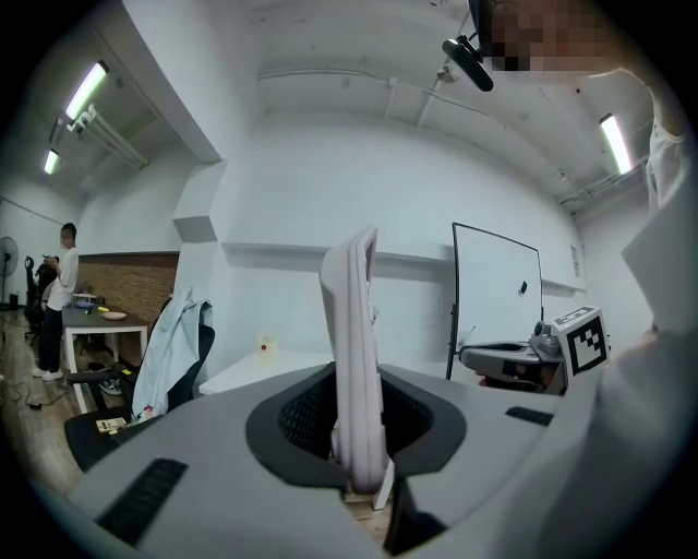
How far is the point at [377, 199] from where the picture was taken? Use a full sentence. From the lens, the point at [377, 199] is about 45.8 inches away.
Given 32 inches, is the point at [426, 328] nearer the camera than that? no
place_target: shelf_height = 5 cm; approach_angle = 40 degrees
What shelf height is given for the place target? 5 cm
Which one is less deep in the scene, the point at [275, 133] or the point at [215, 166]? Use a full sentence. Of the point at [275, 133] and the point at [215, 166], the lower depth value goes to the point at [215, 166].
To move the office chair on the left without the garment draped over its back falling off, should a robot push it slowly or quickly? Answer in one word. Slowly
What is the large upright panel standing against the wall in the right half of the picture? It is a whiteboard with a black frame.
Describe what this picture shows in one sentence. A fisheye view of a white-walled room shows a pale pinkish object upright in the middle of a grey and black gripper, with a chair, tables, a whiteboard and people around it.
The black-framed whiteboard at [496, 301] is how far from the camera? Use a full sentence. The black-framed whiteboard at [496, 301] has a depth from the camera of 38.0 inches.
